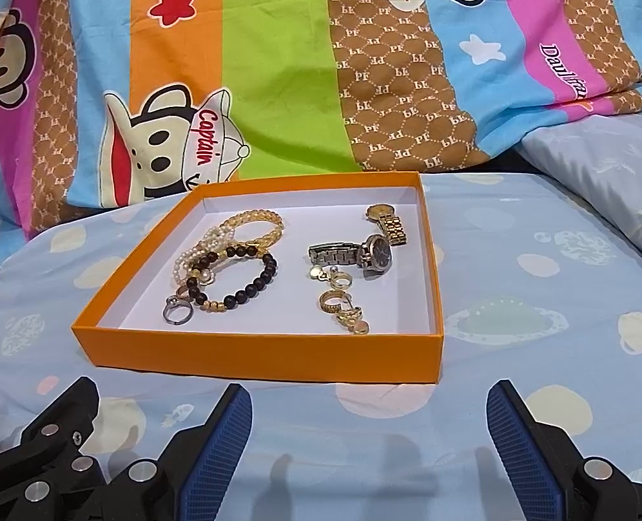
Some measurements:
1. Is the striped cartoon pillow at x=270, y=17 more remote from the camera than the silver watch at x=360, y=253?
Yes
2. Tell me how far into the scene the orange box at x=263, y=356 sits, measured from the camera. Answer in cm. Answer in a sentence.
Relative to the camera, the orange box at x=263, y=356 sits at a depth of 18.1cm.
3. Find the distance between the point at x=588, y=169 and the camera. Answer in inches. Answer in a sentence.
The estimated depth of the point at x=588, y=169 from the camera is 11.7in.
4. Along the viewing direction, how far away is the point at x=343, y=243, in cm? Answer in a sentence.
The range from the camera to the point at x=343, y=243 is 27.9cm.
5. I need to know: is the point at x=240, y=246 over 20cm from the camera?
Yes
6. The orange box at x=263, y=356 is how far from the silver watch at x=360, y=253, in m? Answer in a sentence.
Measured in 3D, the distance from the silver watch at x=360, y=253 to the orange box at x=263, y=356 is 0.113m.
